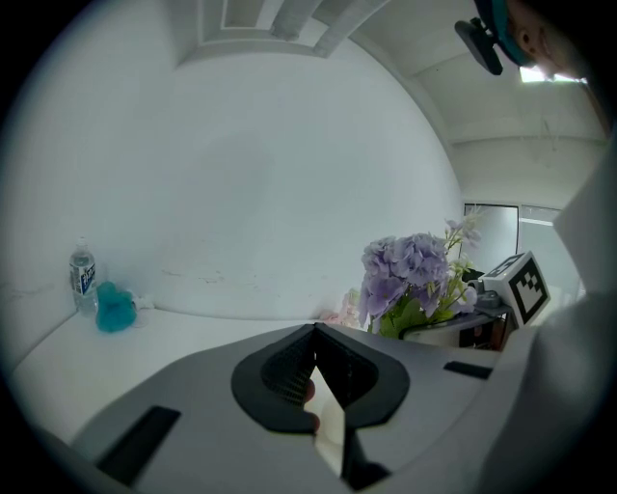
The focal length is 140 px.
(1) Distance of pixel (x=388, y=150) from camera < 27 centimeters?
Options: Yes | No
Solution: No
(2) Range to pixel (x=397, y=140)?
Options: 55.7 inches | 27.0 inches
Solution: 27.0 inches
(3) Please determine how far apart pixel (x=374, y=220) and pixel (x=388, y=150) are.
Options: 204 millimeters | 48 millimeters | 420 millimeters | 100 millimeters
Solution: 420 millimeters
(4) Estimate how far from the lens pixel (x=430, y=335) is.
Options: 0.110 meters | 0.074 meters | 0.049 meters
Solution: 0.110 meters
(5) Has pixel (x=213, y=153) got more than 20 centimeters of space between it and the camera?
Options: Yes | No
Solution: Yes
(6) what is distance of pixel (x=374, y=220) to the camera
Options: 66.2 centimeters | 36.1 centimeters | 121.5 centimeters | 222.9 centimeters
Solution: 66.2 centimeters
